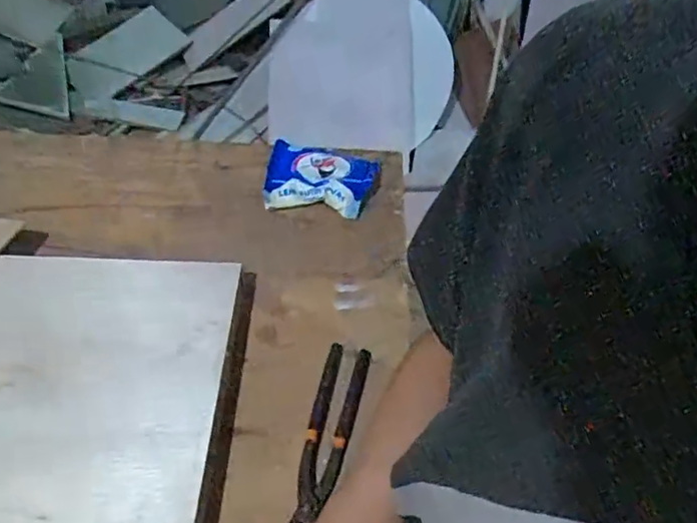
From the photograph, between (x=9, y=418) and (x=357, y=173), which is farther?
(x=357, y=173)

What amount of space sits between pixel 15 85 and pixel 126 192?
5.001 ft

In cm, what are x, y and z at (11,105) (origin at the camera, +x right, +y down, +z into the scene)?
(-123.1, -56.8, 210.6)

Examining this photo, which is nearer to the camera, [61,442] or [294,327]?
[61,442]

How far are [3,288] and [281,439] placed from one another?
378 millimetres

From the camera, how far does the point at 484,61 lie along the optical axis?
227.5cm

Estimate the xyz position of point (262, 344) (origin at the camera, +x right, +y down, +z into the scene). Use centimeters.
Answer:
(-10.4, 9.9, 70.9)

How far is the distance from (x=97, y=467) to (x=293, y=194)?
45.2cm

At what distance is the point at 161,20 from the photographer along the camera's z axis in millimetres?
2235

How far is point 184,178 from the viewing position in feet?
2.90

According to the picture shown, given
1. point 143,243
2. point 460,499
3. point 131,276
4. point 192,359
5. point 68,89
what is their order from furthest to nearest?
point 68,89, point 143,243, point 131,276, point 192,359, point 460,499

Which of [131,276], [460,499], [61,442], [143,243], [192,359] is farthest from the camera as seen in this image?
[143,243]

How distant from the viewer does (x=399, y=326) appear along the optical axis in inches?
29.19

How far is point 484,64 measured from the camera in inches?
89.49

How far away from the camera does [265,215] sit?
85.5 cm

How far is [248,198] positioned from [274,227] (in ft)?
0.22

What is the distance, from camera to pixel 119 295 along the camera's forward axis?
2.291 feet

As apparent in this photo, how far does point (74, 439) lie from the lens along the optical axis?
1.917 feet

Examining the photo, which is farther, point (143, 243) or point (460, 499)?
point (143, 243)

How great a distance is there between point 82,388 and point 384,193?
19.32 inches

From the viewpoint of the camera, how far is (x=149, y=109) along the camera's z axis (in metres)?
2.15

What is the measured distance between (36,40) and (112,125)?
52.8 centimetres

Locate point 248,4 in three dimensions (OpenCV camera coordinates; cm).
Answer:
(-33.1, -85.2, 193.6)
